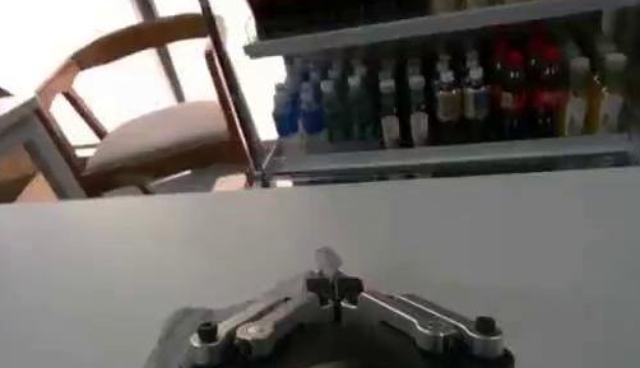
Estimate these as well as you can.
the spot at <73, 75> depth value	1.382 m.
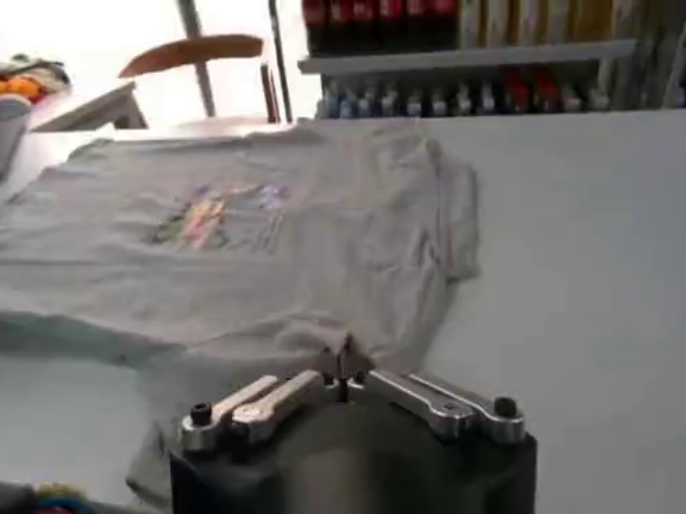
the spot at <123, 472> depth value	0.261 m.
